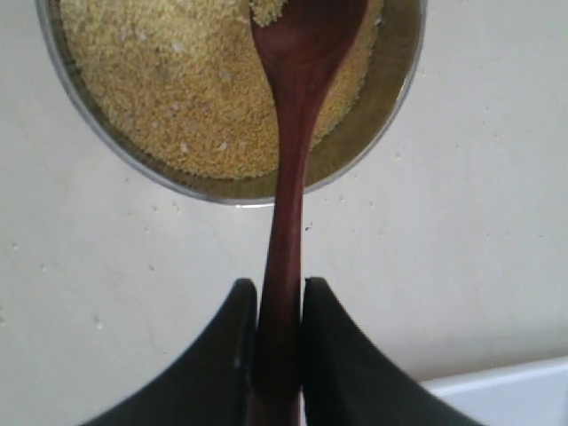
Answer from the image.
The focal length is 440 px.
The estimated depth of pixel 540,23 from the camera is 283 mm.
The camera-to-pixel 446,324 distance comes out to 304 mm.
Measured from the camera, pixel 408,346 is 294 mm away.
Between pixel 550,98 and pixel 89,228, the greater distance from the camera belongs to pixel 550,98.
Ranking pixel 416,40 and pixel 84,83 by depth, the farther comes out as pixel 416,40.
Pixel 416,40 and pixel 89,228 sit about 164 mm from each other.
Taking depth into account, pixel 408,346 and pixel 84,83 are 252 mm apart.
